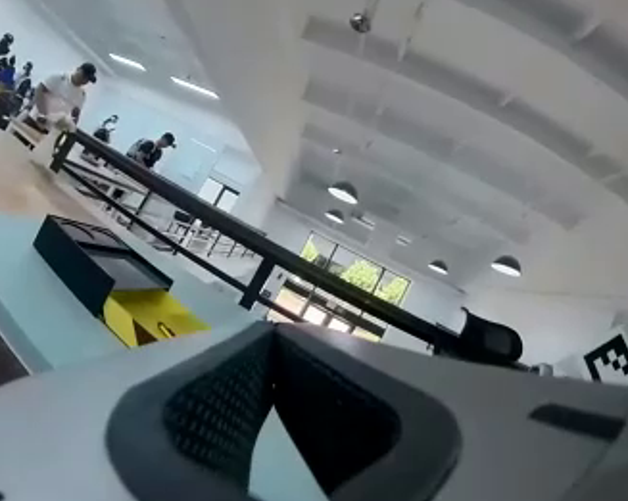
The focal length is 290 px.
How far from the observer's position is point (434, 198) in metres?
5.473

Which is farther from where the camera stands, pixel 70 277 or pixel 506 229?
pixel 506 229

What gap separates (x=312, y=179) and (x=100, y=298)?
20.177 ft

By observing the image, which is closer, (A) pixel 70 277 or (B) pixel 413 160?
(A) pixel 70 277

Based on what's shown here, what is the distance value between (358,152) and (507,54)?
3.154m

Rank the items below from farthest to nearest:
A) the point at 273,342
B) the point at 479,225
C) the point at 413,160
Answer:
the point at 479,225 > the point at 413,160 > the point at 273,342

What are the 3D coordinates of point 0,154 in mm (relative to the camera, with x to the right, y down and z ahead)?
(-1246, -320, 726)

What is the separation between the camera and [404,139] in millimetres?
4425

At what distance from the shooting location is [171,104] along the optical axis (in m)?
4.781

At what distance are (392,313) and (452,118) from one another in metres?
3.736

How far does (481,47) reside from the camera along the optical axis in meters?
2.487

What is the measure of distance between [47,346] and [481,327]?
1250 mm

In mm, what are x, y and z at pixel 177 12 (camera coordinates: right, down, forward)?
(-985, -1747, 1541)

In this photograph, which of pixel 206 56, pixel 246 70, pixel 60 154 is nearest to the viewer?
pixel 60 154

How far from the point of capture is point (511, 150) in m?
3.791

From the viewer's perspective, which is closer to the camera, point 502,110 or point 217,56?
point 217,56

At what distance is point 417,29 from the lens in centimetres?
261.4

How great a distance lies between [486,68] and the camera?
2761 mm

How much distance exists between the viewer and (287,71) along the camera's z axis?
3.723 meters

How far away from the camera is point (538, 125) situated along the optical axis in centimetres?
320.8

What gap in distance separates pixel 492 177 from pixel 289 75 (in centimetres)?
367.8

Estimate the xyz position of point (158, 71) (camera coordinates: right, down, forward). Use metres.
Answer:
(-3.015, -3.429, 4.450)

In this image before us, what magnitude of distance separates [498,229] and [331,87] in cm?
420.6
